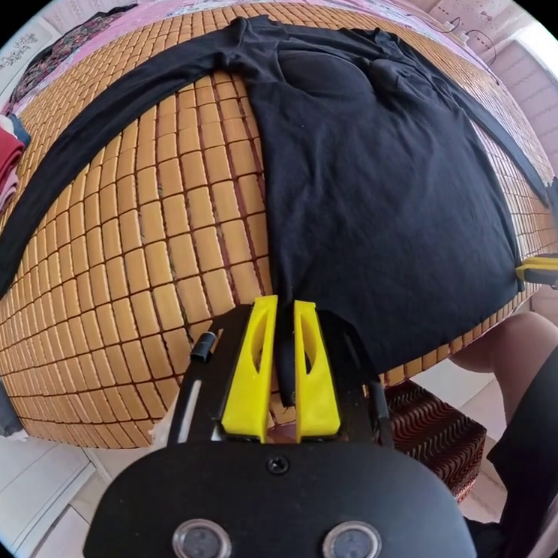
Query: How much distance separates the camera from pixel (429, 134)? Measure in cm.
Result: About 21.9 cm.
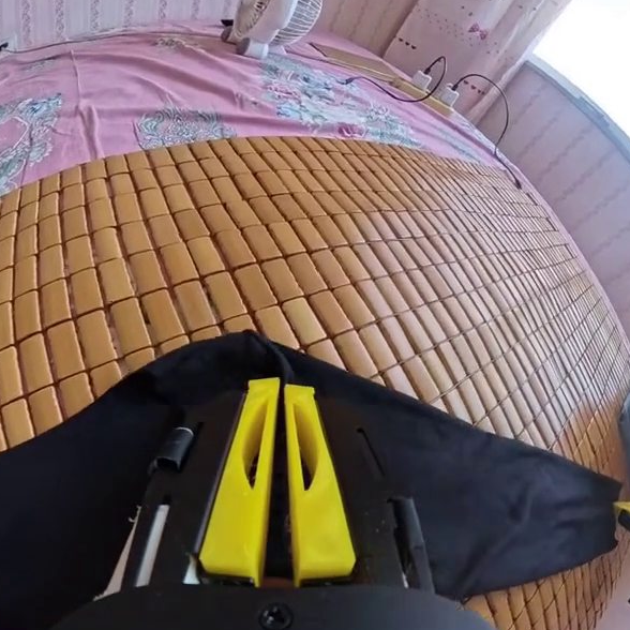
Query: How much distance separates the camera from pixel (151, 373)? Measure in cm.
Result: About 20.6 cm.
